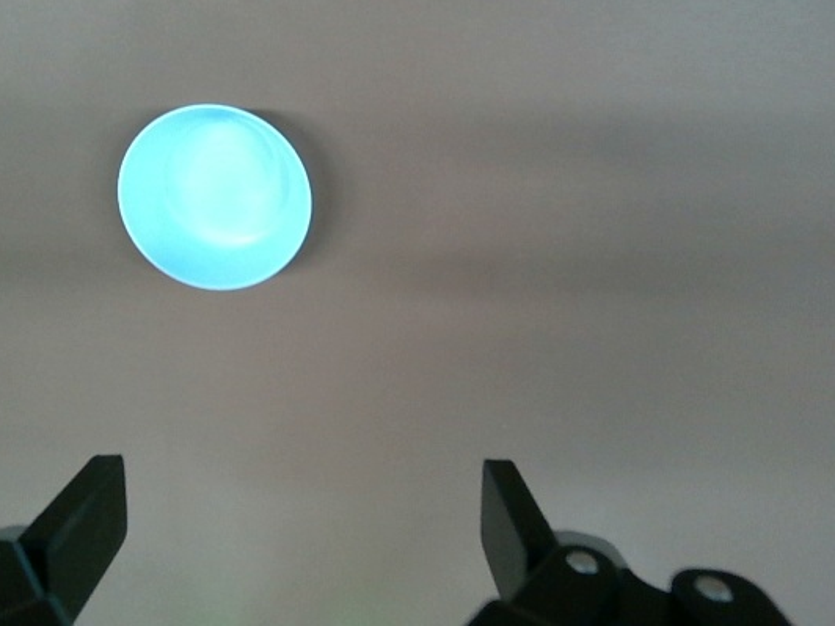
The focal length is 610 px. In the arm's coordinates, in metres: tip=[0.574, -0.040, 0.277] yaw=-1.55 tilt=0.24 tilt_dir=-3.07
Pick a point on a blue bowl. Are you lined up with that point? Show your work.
Blue bowl: pixel (215, 198)
Where the gripper would land: (324, 201)
Error right in the image: about -0.075 m
Error up in the image: about 0.004 m
Image right, in the arm's axes = (cos(yaw), sin(yaw)) = (cos(-1.55), sin(-1.55)) = (0.021, -1.000)
Image up, in the arm's axes = (-sin(yaw), cos(yaw)) = (1.000, 0.021)
Move = error right * image right + error up * image up = -0.075 * (0.021, -1.000) + 0.004 * (1.000, 0.021) = (0.002, 0.075) m
Goal = tip + move = (0.574, -0.040) + (0.002, 0.075) = (0.576, 0.035) m
Length of the move = sqrt(0.002^2 + 0.075^2) = 0.075 m
Lined up (within 0.02 m)? 0.075 >= 0.02, so no
